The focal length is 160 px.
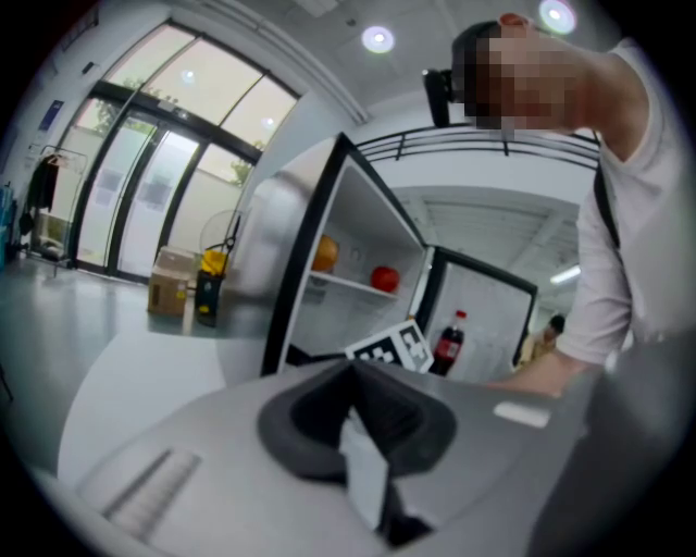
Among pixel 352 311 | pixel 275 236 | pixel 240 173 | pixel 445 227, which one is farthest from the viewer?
pixel 445 227

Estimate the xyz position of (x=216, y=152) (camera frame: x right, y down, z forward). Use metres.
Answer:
(-2.146, -2.031, 1.846)

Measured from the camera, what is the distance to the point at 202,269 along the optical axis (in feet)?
6.145

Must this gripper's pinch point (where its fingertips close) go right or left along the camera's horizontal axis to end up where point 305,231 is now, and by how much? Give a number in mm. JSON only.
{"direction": "left", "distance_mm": 53}

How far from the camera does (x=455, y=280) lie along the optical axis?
42.2 cm

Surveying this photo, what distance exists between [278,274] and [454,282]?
455 mm

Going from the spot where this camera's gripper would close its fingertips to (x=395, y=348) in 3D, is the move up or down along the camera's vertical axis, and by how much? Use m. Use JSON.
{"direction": "down", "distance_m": 0.025}

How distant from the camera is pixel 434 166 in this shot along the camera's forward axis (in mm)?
1688

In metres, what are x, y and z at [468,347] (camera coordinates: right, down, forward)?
(0.358, 0.212, 0.405)

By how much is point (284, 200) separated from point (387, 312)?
0.414 m

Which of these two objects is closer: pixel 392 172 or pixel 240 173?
pixel 392 172

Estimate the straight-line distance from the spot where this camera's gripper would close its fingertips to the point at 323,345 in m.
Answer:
0.463

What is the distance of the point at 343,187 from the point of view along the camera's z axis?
24.9 centimetres

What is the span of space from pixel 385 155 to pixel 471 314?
2921mm

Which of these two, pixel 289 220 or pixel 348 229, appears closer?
pixel 289 220

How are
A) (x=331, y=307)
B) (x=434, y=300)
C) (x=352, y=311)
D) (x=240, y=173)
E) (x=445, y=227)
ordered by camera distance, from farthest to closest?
(x=445, y=227), (x=240, y=173), (x=352, y=311), (x=331, y=307), (x=434, y=300)

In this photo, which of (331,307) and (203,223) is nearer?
(331,307)

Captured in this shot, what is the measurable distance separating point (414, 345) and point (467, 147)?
272.7cm

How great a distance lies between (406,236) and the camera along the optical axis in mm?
386

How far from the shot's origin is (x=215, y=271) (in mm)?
1935

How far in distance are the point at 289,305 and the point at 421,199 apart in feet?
9.018

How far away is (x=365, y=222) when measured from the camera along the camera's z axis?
1.226ft

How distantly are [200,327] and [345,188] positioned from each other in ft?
7.615

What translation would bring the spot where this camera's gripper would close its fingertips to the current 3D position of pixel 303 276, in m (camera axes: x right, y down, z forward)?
(-0.056, -0.054, 0.064)

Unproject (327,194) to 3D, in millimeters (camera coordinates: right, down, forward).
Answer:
(-23, -93, 171)

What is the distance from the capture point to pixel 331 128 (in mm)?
2891

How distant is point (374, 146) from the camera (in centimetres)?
255.4
